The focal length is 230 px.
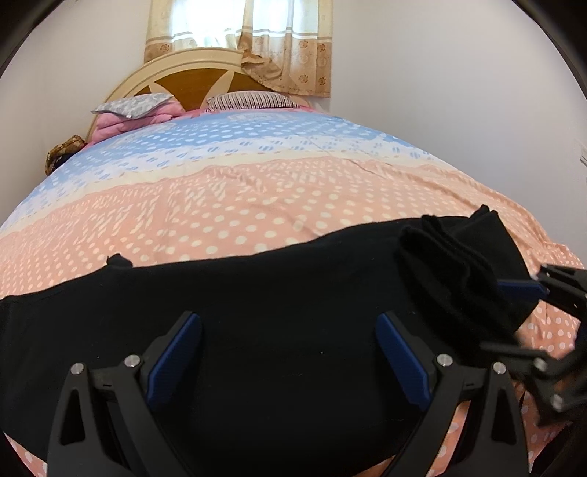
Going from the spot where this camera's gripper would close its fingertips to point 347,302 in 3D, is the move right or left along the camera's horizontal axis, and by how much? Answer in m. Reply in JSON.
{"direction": "right", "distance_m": 0.036}

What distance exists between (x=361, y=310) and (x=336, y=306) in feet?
0.05

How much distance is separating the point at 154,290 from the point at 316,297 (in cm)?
10.2

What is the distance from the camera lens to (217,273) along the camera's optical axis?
0.13 metres

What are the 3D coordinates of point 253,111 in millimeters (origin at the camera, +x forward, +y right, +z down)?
(1118, -193, -814)

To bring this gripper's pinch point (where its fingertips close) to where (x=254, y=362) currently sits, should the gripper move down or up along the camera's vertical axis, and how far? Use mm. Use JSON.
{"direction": "down", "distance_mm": 21}

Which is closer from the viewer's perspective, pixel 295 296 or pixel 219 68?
pixel 295 296

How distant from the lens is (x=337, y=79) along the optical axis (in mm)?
1530

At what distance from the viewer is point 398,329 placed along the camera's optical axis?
0.310ft

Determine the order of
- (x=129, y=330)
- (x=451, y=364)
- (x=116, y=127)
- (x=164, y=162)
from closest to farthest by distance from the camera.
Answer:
(x=451, y=364) → (x=129, y=330) → (x=164, y=162) → (x=116, y=127)

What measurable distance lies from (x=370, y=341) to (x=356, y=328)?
11 mm

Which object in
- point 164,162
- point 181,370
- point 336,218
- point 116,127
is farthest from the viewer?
point 116,127

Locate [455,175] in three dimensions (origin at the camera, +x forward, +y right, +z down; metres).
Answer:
(0.417, 0.414, -0.189)

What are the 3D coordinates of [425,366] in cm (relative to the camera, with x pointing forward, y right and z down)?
(6.6, 5.3, 4.4)

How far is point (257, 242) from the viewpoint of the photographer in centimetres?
18.3

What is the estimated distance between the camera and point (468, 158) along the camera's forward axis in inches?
37.60

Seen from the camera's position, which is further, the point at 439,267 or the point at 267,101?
the point at 267,101

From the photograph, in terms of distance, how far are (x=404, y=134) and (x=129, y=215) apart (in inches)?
70.27

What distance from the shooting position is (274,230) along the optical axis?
0.19 metres

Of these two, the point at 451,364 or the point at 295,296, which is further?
the point at 295,296

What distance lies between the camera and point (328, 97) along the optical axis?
63.91 inches

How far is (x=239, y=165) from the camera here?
14.09 inches

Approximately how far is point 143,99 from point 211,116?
505mm

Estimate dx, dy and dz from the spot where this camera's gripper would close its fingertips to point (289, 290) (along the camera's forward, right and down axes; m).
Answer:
(0.003, 0.002, -0.012)

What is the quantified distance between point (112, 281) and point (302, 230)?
0.16 metres

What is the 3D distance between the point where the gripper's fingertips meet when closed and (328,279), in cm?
3.2

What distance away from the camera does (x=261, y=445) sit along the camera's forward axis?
75 millimetres
